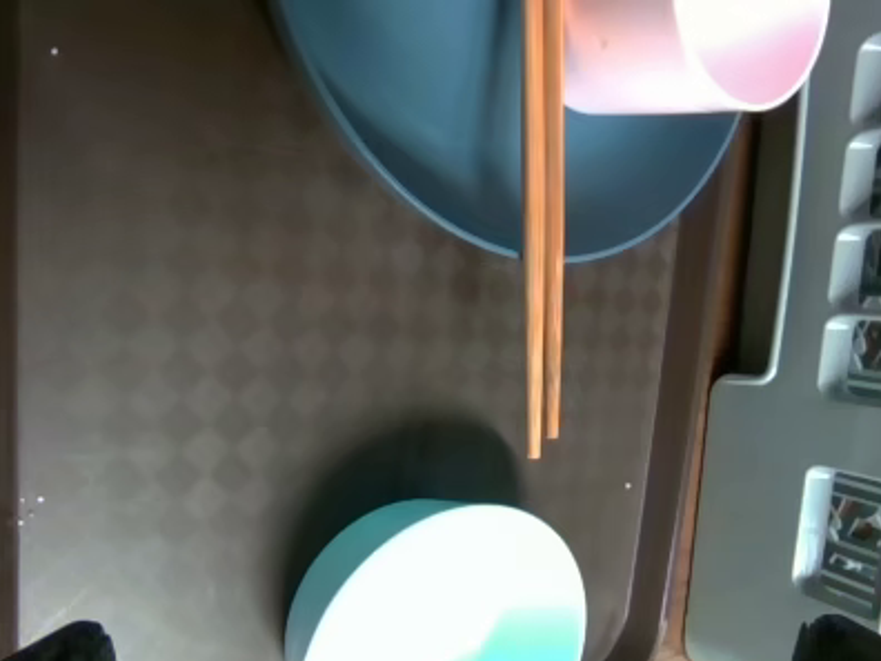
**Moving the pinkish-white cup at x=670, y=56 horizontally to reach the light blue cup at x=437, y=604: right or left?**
left

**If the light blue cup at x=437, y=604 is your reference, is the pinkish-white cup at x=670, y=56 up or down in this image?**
up

